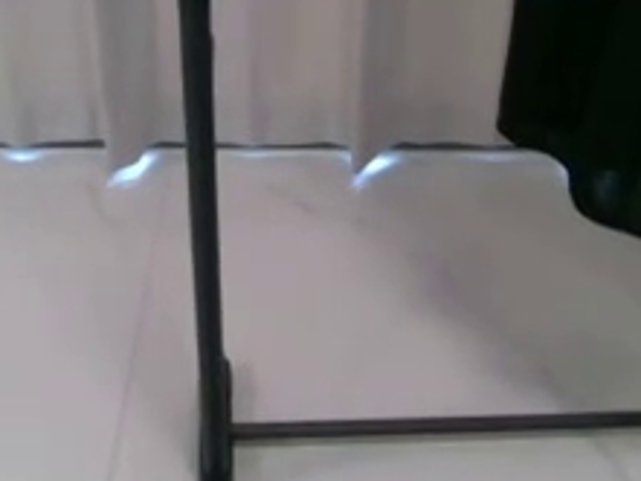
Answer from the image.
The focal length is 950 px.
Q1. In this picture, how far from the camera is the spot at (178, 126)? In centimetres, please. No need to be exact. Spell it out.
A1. One hundred sixty centimetres

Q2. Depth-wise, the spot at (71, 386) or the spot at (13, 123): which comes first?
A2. The spot at (71, 386)

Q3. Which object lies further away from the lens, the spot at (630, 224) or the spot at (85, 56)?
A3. The spot at (85, 56)

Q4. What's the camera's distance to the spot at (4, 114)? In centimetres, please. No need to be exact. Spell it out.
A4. One hundred fifty-eight centimetres

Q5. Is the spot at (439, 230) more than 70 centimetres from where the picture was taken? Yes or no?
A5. Yes

